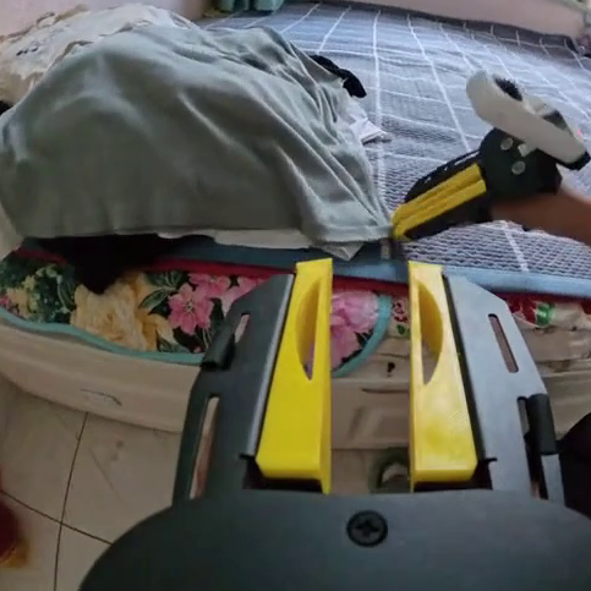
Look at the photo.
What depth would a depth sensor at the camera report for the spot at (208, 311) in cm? 42.6
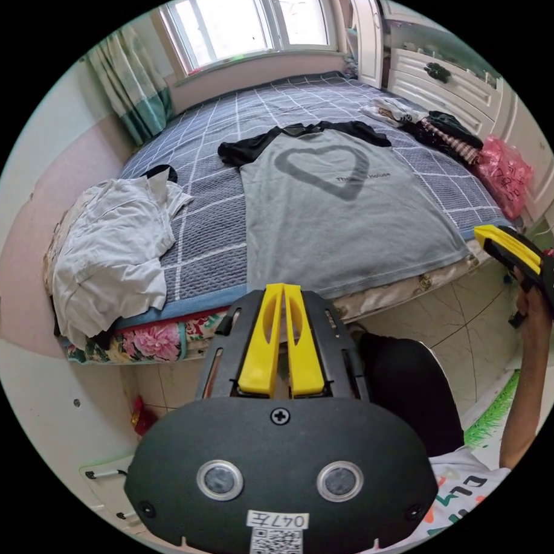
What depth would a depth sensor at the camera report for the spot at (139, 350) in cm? 37.6
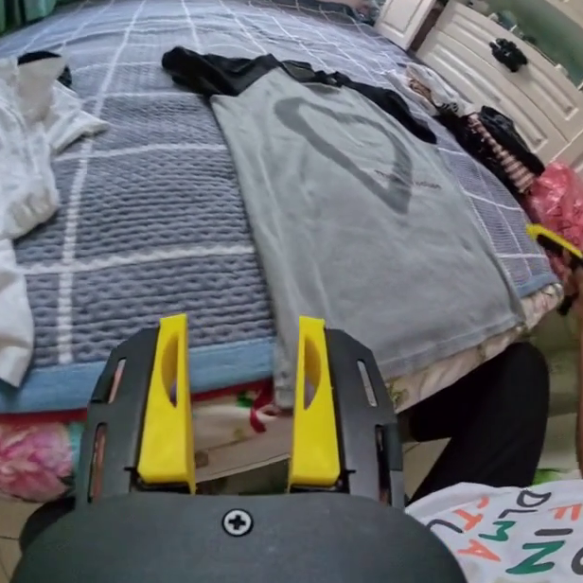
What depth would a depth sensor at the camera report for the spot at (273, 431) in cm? 24.3
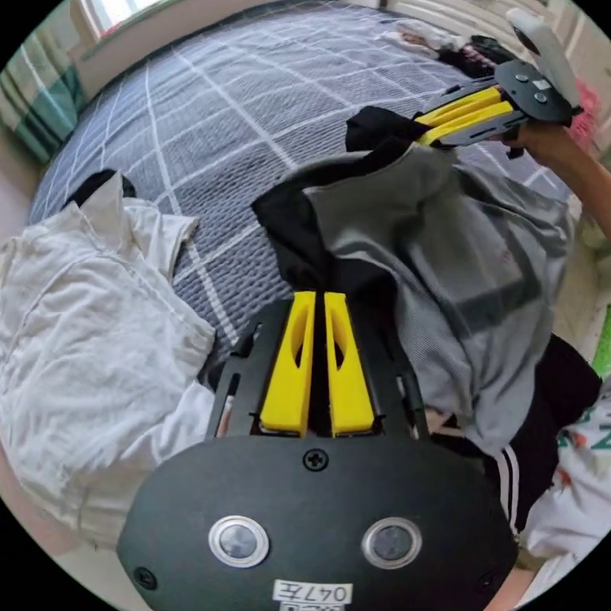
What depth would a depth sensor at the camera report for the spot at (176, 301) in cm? 26.8
